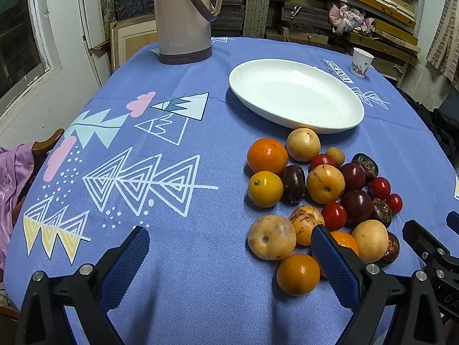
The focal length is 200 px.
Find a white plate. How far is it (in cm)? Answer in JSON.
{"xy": [292, 94], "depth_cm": 35.7}
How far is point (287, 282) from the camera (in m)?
0.138
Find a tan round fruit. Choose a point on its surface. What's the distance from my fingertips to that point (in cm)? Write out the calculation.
Where the fingertips would meet: at (230, 222), depth ≈ 13.1 cm
Tan round fruit: at (272, 238), depth ≈ 15.8 cm
Ahead = object depth − fingertip depth = 15.8 − 13.1 = 2.7 cm
Right of the fingertips ≈ 3.5 cm
Down from the fingertips ≈ 2.2 cm
Straight-line distance = √(ahead² + right² + down²) = √(2.7² + 3.5² + 2.2²) = 4.9 cm
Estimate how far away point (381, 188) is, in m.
0.202
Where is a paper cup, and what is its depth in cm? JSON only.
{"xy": [363, 59], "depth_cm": 43.9}
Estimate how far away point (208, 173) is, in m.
0.242
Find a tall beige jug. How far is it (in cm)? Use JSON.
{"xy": [184, 10], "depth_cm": 36.4}
